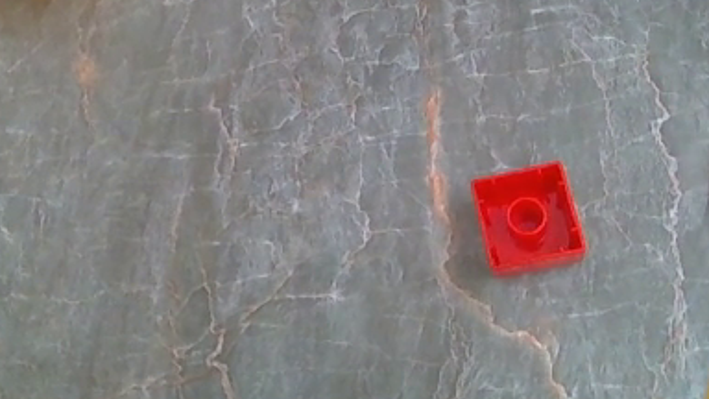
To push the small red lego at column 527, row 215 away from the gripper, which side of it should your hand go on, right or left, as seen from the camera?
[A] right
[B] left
B
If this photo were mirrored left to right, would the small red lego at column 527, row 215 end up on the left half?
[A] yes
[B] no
A
